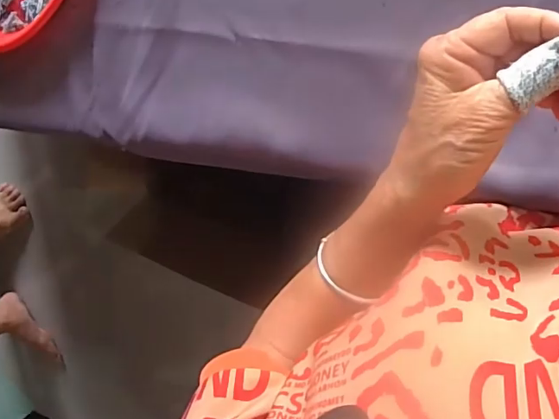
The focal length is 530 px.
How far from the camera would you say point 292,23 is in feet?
1.20

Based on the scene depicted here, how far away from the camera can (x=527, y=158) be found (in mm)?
321

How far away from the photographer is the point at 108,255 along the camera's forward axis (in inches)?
44.78

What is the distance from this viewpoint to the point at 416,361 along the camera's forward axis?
21.8cm

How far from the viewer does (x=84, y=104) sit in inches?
17.39

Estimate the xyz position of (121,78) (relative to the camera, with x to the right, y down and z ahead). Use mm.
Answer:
(-136, -106, 423)

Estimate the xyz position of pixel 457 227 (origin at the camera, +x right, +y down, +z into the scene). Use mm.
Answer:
(106, 11, 305)

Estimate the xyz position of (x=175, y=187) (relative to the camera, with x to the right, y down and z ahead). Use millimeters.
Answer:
(-134, -27, 674)

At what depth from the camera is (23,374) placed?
1.41 meters

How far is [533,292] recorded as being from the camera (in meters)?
0.26

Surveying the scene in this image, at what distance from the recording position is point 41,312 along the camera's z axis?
49.90 inches

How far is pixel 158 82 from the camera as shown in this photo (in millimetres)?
413
